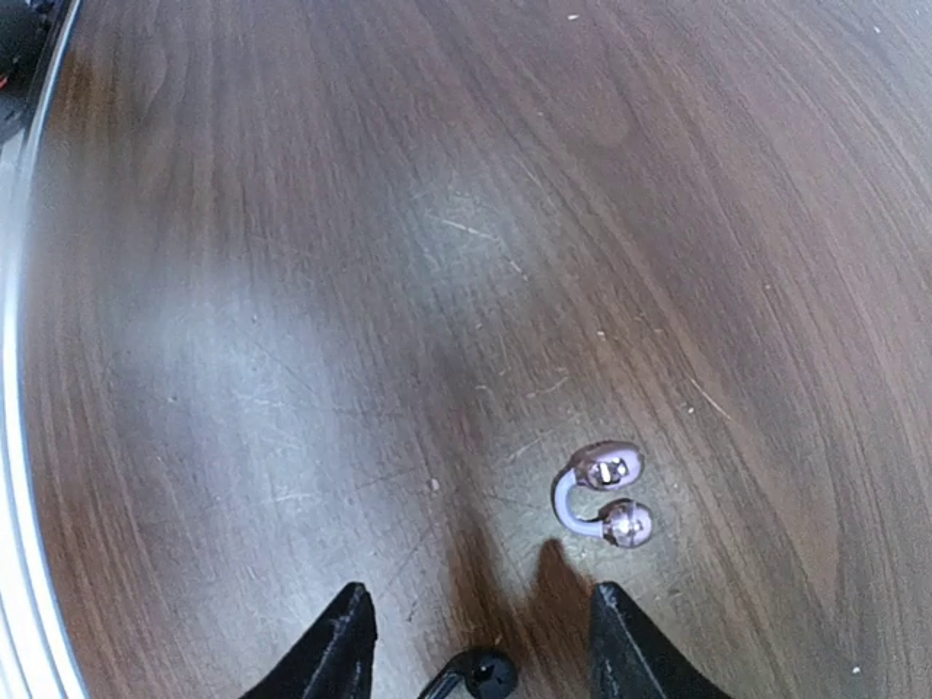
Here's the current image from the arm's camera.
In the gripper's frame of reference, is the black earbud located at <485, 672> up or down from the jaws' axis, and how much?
Down by 1.5 inches
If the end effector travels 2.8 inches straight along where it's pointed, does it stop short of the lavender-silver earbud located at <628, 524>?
No
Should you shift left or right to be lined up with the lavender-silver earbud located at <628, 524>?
Right
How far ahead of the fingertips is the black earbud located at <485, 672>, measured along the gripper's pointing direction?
0.2 inches
